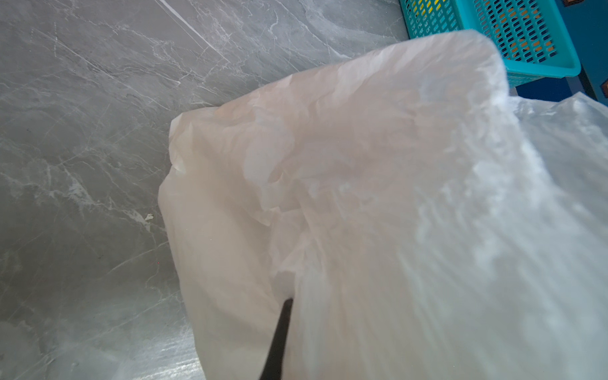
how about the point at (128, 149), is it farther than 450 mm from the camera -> No.
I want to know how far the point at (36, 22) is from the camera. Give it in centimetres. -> I'd estimate 23.0 cm.
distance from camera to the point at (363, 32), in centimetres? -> Estimated at 38.9 cm.
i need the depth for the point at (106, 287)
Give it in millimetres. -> Depth: 208 mm.
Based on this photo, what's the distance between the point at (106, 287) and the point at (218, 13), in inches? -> The distance is about 13.3 in.
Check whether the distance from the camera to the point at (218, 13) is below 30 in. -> Yes.
